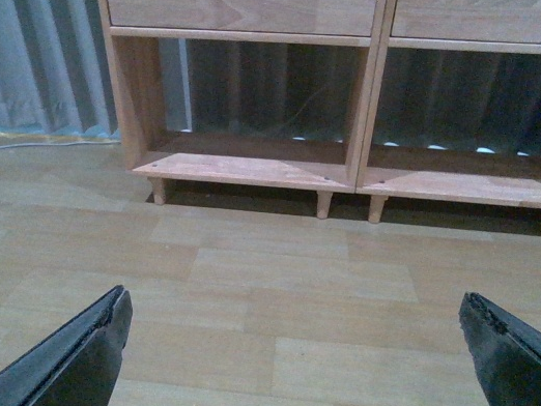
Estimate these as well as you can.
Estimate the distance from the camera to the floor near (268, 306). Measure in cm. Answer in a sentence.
The camera sees the floor near (268, 306) at a depth of 82.2 centimeters.
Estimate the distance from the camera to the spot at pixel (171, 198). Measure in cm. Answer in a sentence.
The camera sees the spot at pixel (171, 198) at a depth of 116.5 centimeters.
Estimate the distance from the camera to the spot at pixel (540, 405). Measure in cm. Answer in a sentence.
The camera sees the spot at pixel (540, 405) at a depth of 7.7 centimeters.
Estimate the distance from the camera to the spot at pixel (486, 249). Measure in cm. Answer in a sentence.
The camera sees the spot at pixel (486, 249) at a depth of 101.4 centimeters.
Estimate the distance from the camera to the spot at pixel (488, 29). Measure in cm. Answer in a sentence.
The camera sees the spot at pixel (488, 29) at a depth of 83.7 centimeters.
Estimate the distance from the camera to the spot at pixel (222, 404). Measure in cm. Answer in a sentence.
The camera sees the spot at pixel (222, 404) at a depth of 64.1 centimeters.
